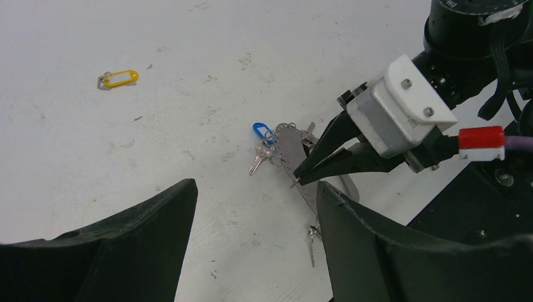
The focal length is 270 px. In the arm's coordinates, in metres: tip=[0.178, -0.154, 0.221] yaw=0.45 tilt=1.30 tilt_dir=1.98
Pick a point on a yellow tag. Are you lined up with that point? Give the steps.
Yellow tag: at (119, 78)
Spot straight below the gripper: (236, 234)
Error right in the image ~ -0.186 m
Error up in the image ~ 0.220 m
Image right, in the arm's axes = (cos(yaw), sin(yaw)) = (cos(0.45), sin(0.45)) = (0.900, 0.435)
Image up, in the arm's axes = (-sin(yaw), cos(yaw)) = (-0.435, 0.900)
Move = error right * image right + error up * image up = -0.186 * (0.900, 0.435) + 0.220 * (-0.435, 0.900) = (-0.263, 0.117) m
Goal = tip + move = (0.178, -0.154) + (-0.263, 0.117) = (-0.085, -0.037) m
Distance to move = sqrt((-0.263)**2 + 0.117**2) = 0.288 m
Lined up (within 0.02 m)? 0.288 >= 0.02, so no
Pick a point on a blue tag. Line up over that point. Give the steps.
Blue tag: at (260, 131)
Spot straight below the gripper: (236, 234)
Error right in the image ~ 0.028 m
Error up in the image ~ 0.147 m
Image right, in the arm's axes = (cos(yaw), sin(yaw)) = (cos(0.45), sin(0.45)) = (0.900, 0.435)
Image up, in the arm's axes = (-sin(yaw), cos(yaw)) = (-0.435, 0.900)
Move = error right * image right + error up * image up = 0.028 * (0.900, 0.435) + 0.147 * (-0.435, 0.900) = (-0.039, 0.144) m
Goal = tip + move = (0.178, -0.154) + (-0.039, 0.144) = (0.139, -0.010) m
Distance to move = sqrt((-0.039)**2 + 0.144**2) = 0.149 m
Already lined up (within 0.02 m)? 0.149 >= 0.02, so no
